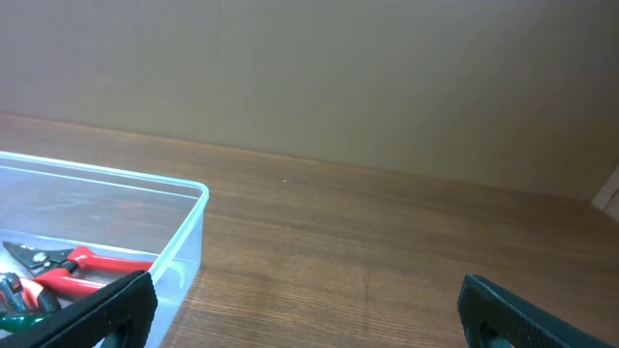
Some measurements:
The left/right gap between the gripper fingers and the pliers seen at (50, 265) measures 255 mm to the left.
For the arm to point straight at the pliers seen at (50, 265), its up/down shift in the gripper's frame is 140 mm down.
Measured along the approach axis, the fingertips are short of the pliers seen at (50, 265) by 169 mm.
